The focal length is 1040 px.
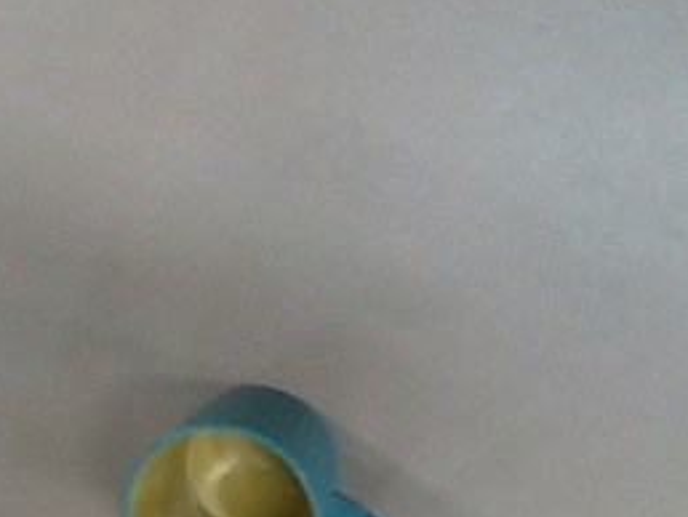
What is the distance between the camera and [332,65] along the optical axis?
48.0cm

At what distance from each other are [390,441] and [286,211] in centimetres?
11.8

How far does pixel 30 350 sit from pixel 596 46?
0.301m

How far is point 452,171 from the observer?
477mm

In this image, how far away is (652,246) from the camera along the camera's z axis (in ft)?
1.541

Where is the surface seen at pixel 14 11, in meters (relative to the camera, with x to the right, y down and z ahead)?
(-0.162, -0.122, 0.495)

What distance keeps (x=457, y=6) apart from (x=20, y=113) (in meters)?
0.214

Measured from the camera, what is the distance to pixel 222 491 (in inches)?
18.94

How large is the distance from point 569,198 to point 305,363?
0.140 m

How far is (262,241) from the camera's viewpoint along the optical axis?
1.603 ft

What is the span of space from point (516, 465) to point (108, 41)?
0.906 ft

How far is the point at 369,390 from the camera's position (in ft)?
1.599

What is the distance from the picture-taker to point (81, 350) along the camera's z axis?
1.646 feet

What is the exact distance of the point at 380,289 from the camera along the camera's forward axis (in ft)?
1.588

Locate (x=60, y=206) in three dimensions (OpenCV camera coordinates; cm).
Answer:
(-14.1, -2.6, 49.8)

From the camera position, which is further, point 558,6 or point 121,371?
point 121,371

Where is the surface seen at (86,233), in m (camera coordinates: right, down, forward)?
(-0.127, -0.013, 0.498)

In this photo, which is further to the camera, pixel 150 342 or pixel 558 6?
pixel 150 342

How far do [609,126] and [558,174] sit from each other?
0.095 ft

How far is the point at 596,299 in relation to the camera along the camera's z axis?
47.4 centimetres
